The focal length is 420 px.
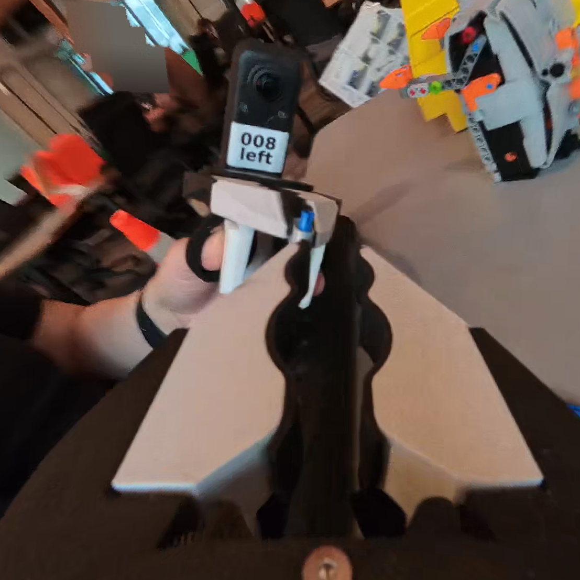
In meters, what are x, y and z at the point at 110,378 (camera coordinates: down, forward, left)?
(0.079, 0.402, 0.158)

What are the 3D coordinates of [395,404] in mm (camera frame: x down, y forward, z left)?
(21, 75, -20)

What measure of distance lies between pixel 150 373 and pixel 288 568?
0.048 meters

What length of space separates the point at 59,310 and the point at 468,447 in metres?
0.445

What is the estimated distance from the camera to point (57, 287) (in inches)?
101.23

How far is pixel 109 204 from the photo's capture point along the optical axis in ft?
7.944

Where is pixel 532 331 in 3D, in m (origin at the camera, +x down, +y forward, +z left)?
(0.021, 0.198, -0.121)

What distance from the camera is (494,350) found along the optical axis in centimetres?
8.5

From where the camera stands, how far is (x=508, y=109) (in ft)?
0.799

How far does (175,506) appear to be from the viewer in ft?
0.211

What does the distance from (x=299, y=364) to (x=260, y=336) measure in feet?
0.556

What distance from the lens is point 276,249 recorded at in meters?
0.260

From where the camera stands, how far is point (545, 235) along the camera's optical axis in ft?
0.765

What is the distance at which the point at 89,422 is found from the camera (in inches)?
3.08

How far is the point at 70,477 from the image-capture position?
0.070 metres
